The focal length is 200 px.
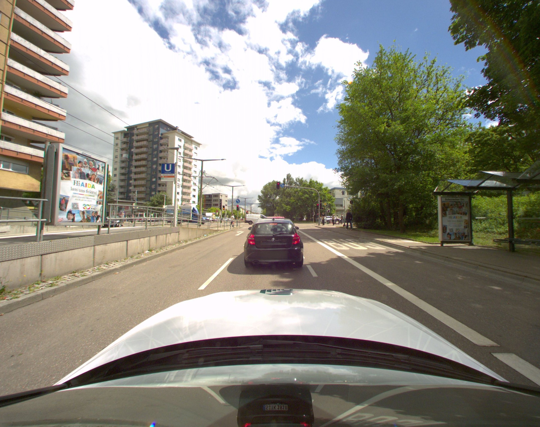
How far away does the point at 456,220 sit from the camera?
9014 millimetres

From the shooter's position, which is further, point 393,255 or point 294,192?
point 294,192

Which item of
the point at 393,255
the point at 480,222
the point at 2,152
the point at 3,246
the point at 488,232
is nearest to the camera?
the point at 3,246

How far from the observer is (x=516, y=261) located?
18.6ft

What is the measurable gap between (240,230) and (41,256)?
17490mm

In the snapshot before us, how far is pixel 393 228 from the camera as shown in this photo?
1863 centimetres

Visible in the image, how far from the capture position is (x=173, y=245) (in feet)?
30.8

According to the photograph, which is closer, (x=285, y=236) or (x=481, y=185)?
(x=285, y=236)

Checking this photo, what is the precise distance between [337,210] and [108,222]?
62.5 meters

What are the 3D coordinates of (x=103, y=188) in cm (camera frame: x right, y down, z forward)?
(-489, -68, 580)

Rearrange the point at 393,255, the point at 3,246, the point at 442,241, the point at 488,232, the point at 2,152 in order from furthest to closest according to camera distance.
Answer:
the point at 2,152 > the point at 488,232 > the point at 442,241 > the point at 393,255 > the point at 3,246

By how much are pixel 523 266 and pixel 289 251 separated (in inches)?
236

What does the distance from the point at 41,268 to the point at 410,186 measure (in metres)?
19.0

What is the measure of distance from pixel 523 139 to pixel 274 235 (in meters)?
11.1

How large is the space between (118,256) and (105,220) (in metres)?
1.19

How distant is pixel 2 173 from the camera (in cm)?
1984

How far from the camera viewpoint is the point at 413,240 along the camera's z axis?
10.9m

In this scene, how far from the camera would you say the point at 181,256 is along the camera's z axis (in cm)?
758

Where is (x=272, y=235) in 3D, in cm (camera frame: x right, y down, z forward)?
(-4, 61, 540)

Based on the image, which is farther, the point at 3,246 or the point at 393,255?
the point at 393,255

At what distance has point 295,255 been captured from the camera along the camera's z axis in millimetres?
5350

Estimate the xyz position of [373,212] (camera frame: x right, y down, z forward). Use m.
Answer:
(9.65, 0.00, 19.64)

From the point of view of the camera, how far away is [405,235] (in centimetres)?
1251
